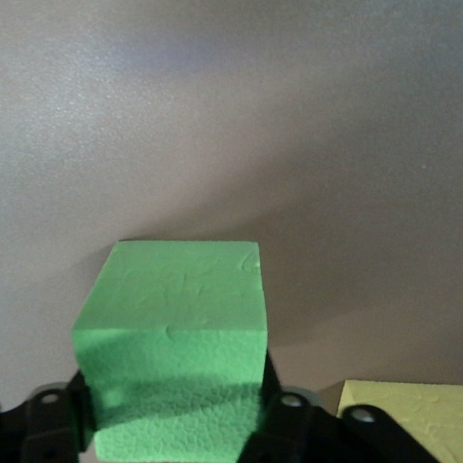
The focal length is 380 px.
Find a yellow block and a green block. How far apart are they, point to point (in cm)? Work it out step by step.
Yellow block: pixel (441, 414), depth ≈ 17.7 cm
Green block: pixel (170, 328), depth ≈ 11.5 cm
Difference across the image ≈ 13.5 cm
Depth difference = 17.7 - 11.5 = 6.2 cm
Distance = √(difference across the image² + depth difference²) = √(13.5² + 6.2²) = 14.9 cm
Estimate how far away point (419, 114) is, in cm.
14.1
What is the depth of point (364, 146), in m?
0.147
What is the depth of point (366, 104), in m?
0.140
